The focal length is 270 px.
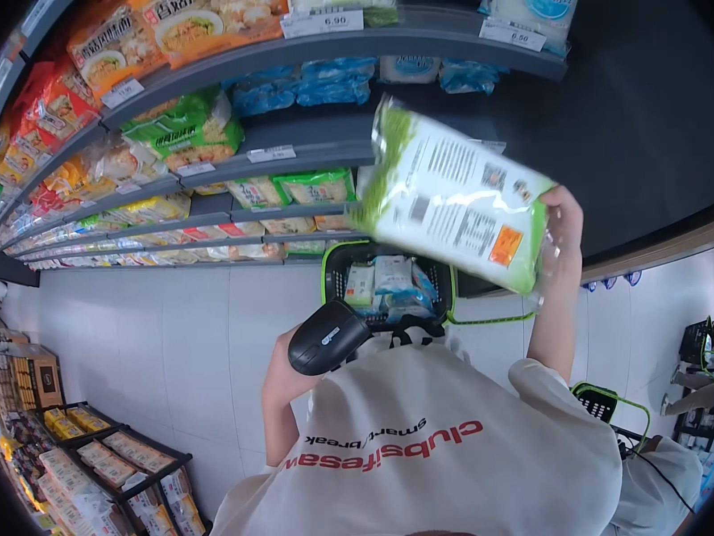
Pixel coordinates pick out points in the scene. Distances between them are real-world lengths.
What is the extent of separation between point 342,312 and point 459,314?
1.366 m

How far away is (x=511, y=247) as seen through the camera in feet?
0.790

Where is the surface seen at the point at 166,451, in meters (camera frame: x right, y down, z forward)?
(-1.571, 1.520, 1.446)

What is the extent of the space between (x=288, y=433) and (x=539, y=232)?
17.09 inches

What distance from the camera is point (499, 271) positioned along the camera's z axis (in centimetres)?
25.6

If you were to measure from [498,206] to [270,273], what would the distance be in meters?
1.495

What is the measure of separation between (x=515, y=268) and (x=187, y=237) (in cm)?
132.7

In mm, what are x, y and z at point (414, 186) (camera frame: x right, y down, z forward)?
(53, -75, 241)

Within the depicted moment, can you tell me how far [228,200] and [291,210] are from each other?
0.823 feet

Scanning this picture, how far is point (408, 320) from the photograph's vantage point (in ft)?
3.407

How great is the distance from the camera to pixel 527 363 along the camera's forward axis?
317 mm

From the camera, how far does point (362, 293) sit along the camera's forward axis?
4.016ft

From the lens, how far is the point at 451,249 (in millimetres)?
254

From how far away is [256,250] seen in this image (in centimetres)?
127.1

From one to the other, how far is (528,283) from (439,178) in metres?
0.153

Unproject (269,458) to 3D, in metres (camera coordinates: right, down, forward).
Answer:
(-0.142, 0.307, 0.345)

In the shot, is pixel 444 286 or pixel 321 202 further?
pixel 444 286

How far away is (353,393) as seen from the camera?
383 millimetres

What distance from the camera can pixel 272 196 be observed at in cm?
78.3
